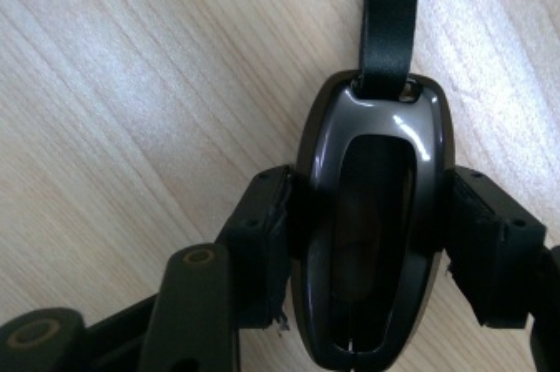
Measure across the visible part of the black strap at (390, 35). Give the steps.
Physical size ≈ 1.1 cm
Edge pixels: (361, 33), (412, 37)
Apparent size = √((412 - 361)² + (37 - 33)²) = 51 px
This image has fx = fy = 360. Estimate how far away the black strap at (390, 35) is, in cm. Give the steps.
Distance from the camera = focal length × physical size / apparent size = 360 × 1.1 / 51 = 7.8 cm
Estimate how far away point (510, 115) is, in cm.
10.0
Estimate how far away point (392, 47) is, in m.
0.074
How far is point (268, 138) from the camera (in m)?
0.103
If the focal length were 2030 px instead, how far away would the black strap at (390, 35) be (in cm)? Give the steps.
Distance from the camera = focal length × physical size / apparent size = 2030 × 1.1 / 51 = 43.8 cm
